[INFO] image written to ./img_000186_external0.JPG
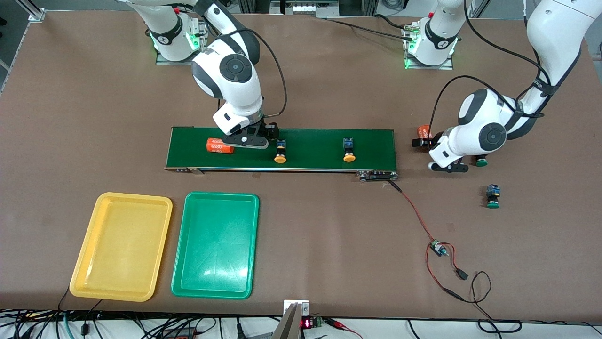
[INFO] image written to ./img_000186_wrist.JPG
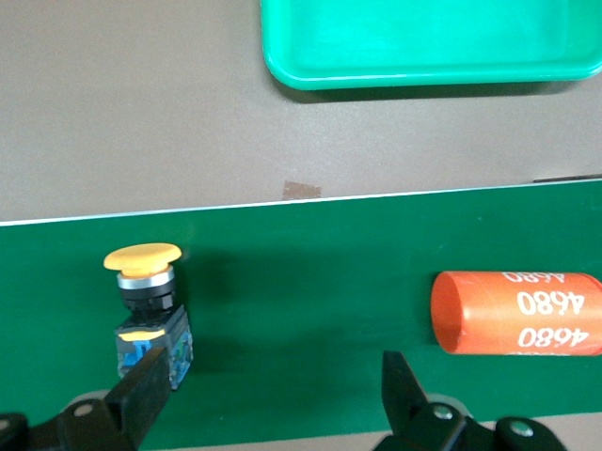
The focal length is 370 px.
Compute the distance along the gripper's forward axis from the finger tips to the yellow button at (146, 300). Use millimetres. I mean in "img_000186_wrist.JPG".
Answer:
28 millimeters
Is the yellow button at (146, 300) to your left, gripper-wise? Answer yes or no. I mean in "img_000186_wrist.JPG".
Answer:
yes
